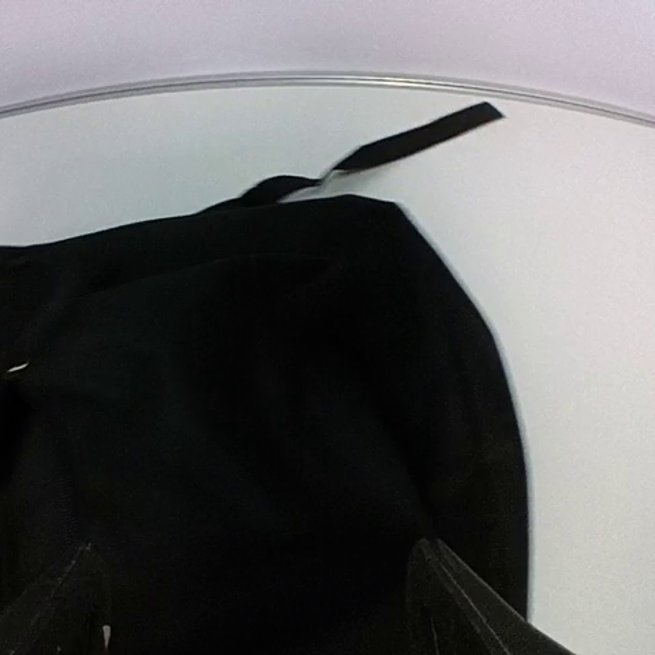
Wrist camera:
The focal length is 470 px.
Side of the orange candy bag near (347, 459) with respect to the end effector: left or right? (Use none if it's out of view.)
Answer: none
